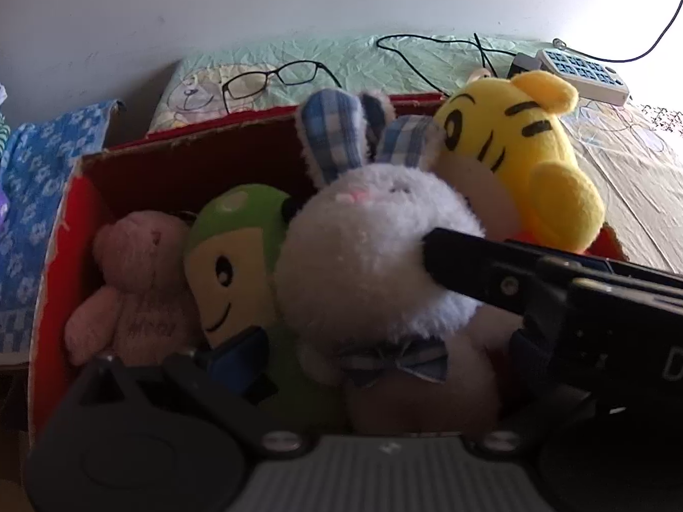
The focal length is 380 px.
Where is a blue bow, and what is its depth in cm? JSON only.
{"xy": [422, 358], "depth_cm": 12.5}
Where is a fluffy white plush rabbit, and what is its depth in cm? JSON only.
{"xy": [377, 328], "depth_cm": 11.2}
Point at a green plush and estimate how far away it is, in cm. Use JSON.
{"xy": [234, 242], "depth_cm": 15.7}
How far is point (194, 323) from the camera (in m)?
0.17
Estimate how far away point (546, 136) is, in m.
0.16
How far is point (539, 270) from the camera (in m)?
0.08
